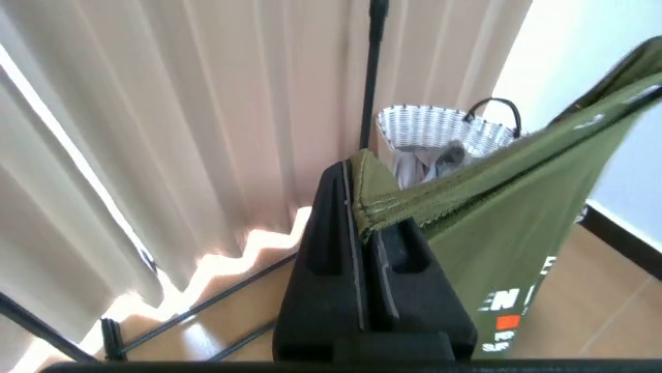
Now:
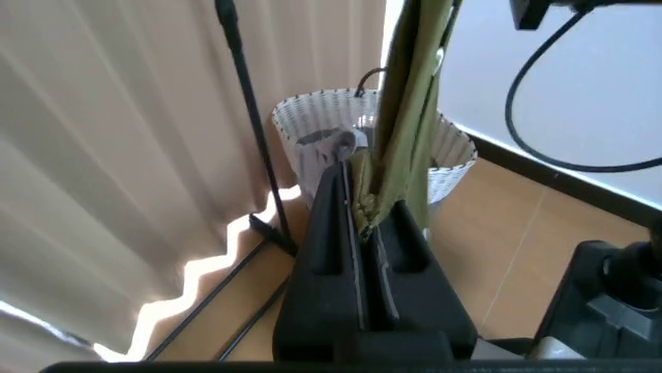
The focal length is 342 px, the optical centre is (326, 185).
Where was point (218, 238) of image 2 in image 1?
[288, 218]
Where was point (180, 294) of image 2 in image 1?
[240, 256]
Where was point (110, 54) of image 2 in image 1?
[264, 21]
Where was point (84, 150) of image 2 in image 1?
[213, 99]
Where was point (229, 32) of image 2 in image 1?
[374, 25]
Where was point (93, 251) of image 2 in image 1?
[188, 190]
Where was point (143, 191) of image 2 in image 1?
[244, 151]
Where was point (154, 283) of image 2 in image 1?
[223, 237]
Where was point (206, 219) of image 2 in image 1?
[285, 197]
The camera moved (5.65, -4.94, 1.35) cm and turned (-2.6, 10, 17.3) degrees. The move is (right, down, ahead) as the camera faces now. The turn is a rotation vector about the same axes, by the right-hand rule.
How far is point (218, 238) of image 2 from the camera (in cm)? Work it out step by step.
Same point in image 1: (288, 218)
Lens distortion: small
Without the rotation = (288, 218) rotated by (2.6, -10, -17.3) degrees = (237, 223)
Shift in x = 237 - 218 = 19 px
Pixels from centre = 237 - 326 = -89 px
Depth = (focal length * move right - pixels from centre * move ahead) / shift = (342 * 5.65 - (-89) * 1.35) / 19 = (1932.3 - (-120.15)) / 19 = 2052.45 / 19 = 108.0 cm
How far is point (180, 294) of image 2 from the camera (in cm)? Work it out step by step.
Same point in image 1: (240, 256)
Lens distortion: small
Without the rotation = (240, 256) rotated by (2.6, -10, -17.3) degrees = (200, 276)
Shift in x = 200 - 180 = 20 px
Pixels from centre = 200 - 326 = -126 px
Depth = (focal length * move right - pixels from centre * move ahead) / shift = (342 * 5.65 - (-126) * 1.35) / 20 = (1932.3 - (-170.1)) / 20 = 2102.4 / 20 = 105.1 cm
